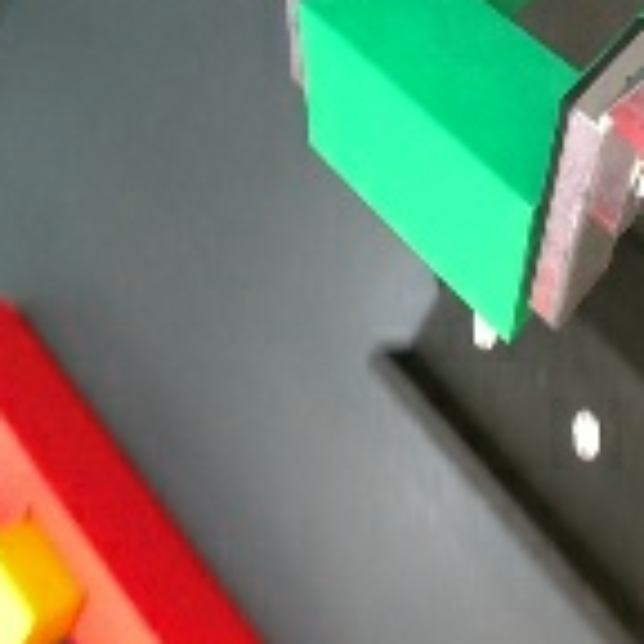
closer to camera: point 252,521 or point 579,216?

point 579,216

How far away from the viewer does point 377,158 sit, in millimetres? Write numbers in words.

one hundred fifty-two millimetres

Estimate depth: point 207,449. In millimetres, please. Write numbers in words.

three hundred forty-two millimetres

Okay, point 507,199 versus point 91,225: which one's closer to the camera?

point 507,199

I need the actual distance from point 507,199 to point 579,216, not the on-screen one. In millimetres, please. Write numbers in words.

sixteen millimetres

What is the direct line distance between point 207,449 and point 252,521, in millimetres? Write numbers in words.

thirty-four millimetres

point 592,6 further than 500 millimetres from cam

no

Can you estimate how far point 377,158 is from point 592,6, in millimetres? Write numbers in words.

one hundred seventy millimetres

